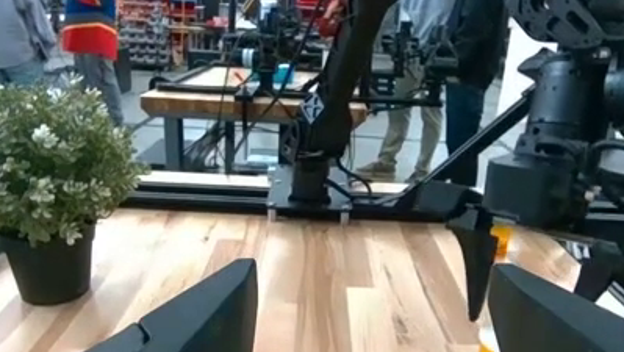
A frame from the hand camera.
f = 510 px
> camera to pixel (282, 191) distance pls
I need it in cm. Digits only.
77.5
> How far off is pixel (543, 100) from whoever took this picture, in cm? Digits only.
35.0
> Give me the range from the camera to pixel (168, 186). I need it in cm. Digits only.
79.1
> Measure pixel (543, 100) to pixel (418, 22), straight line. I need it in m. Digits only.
1.897
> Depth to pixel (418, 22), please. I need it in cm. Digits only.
213.1
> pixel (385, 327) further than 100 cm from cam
No.
